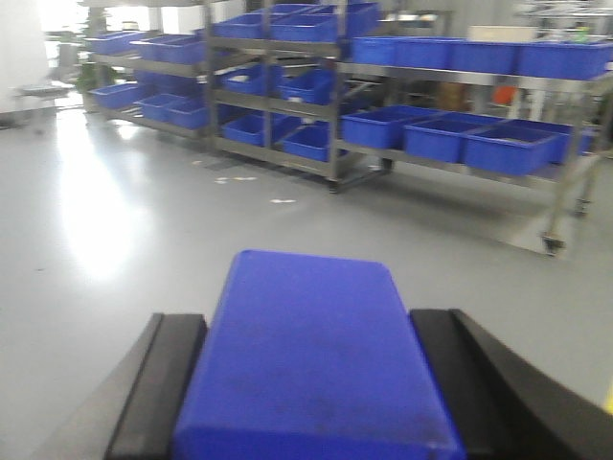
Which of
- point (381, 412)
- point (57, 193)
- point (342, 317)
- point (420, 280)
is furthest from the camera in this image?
point (57, 193)

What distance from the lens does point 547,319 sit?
1810mm

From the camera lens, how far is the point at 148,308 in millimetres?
1876

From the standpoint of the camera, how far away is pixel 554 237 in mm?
2206

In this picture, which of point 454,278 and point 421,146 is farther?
point 421,146

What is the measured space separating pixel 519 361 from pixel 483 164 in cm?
213.5

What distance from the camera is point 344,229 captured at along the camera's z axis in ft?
8.073

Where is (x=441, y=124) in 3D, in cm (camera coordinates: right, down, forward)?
(68.9, -46.5, 244.4)

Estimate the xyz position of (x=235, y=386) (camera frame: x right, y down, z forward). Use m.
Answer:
(-0.012, 0.029, 0.080)

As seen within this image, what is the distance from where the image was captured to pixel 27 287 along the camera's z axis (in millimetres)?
2007

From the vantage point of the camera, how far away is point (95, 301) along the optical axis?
1.878 metres

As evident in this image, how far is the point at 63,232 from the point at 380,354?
2.740 meters

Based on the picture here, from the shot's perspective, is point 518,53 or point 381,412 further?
point 518,53

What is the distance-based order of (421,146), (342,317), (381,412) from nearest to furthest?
(381,412), (342,317), (421,146)

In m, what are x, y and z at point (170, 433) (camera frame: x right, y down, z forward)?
(-0.021, 0.034, 0.074)

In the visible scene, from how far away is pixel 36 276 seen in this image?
2.092m

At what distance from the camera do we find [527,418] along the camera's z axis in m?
0.075

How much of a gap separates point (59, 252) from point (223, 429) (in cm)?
252.7

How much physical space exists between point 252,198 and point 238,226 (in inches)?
15.67

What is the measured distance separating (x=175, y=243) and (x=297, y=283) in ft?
7.521

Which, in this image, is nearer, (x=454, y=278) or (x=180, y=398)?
(x=180, y=398)

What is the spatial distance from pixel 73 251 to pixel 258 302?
2.482 meters

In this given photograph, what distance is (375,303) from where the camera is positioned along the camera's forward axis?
0.345 ft
